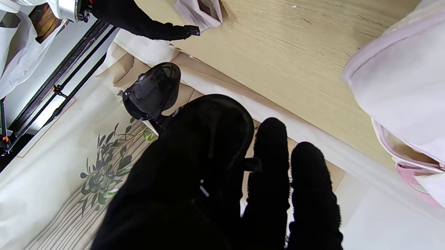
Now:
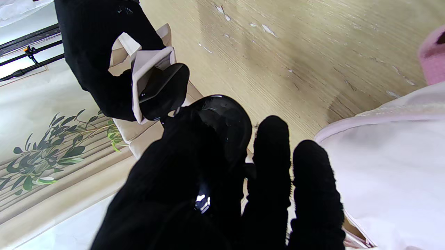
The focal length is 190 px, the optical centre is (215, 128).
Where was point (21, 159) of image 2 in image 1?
[89, 181]
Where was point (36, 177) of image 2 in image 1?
[105, 192]
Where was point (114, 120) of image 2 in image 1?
[145, 123]
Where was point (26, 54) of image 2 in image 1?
[56, 93]
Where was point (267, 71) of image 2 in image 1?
[268, 17]
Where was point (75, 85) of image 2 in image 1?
[102, 104]
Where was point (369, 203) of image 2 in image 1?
[431, 127]
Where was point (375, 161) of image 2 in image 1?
[425, 78]
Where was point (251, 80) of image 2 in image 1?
[256, 34]
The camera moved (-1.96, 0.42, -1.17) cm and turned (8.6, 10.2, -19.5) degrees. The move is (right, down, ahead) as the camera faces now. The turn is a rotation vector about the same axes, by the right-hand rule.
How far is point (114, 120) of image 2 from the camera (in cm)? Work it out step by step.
Match in image 1: (145, 123)
Lens distortion: small
With the camera's turn undone = (145, 123) rotated by (-8.6, -10.2, 19.5) degrees = (106, 121)
Disparity in x = 106 − 114 = -8 px, too small to triangulate
Depth ≈ 62.2 cm
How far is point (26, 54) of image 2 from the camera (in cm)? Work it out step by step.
Match in image 1: (56, 93)
Lens distortion: small
With the camera's turn undone = (56, 93) rotated by (-8.6, -10.2, 19.5) degrees = (18, 54)
Disparity in x = 18 − 26 = -8 px, too small to triangulate
Depth ≈ 90.6 cm
